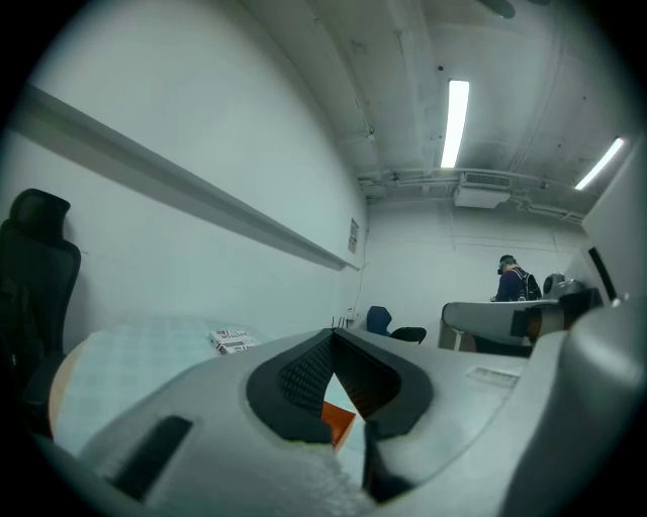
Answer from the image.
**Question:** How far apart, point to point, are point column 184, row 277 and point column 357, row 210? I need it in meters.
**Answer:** 2.73 m.

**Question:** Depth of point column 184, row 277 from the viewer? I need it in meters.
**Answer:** 0.69 m.

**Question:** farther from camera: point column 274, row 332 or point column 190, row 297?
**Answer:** Point column 274, row 332.

